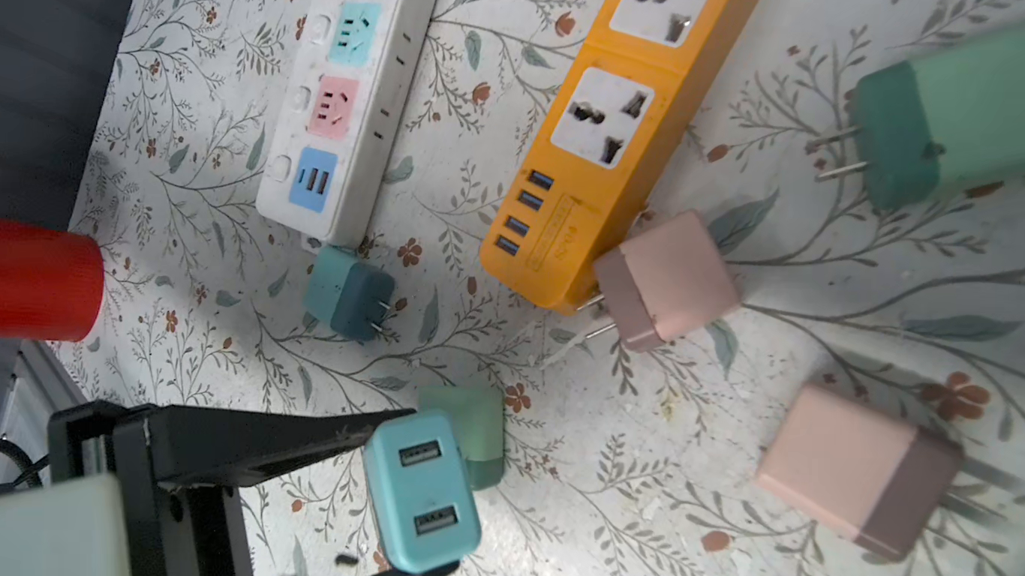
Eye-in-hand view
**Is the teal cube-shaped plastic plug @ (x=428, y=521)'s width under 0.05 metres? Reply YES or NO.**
YES.

